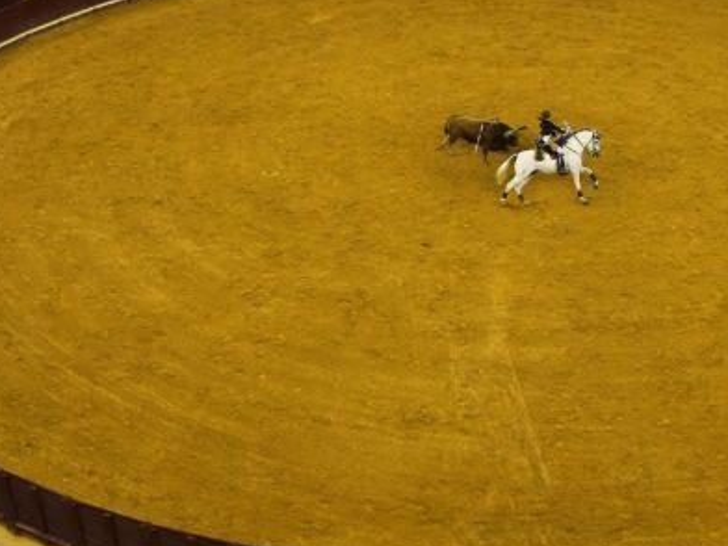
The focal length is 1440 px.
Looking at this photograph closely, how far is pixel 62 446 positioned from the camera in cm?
2207

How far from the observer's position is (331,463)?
21267 mm

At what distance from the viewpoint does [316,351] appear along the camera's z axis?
932 inches

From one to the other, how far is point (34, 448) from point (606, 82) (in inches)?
661

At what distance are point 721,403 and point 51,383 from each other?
1058 cm

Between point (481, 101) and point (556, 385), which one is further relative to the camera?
point (481, 101)

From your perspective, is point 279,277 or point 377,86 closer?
point 279,277

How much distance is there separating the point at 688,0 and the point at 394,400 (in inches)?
805

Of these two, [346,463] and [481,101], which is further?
[481,101]

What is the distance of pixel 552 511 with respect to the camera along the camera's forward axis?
793 inches

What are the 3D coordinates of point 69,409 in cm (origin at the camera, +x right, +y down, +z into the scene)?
(-451, 211, 2286)

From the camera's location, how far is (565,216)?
89.6 ft

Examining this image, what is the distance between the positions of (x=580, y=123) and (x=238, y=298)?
32.0 feet

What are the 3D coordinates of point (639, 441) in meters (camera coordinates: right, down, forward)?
(4.12, 2.52, 21.28)

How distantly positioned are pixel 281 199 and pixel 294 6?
12.1 metres

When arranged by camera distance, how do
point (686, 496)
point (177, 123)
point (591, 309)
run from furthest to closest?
1. point (177, 123)
2. point (591, 309)
3. point (686, 496)

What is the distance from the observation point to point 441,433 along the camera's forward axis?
21.7 metres

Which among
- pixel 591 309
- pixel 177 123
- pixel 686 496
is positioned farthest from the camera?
pixel 177 123

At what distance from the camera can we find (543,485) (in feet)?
67.7

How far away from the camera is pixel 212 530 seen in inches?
796

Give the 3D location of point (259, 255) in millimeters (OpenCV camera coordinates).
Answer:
(-1879, -322, 26503)

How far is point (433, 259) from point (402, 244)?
0.79 m

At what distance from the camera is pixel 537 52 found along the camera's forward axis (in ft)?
115
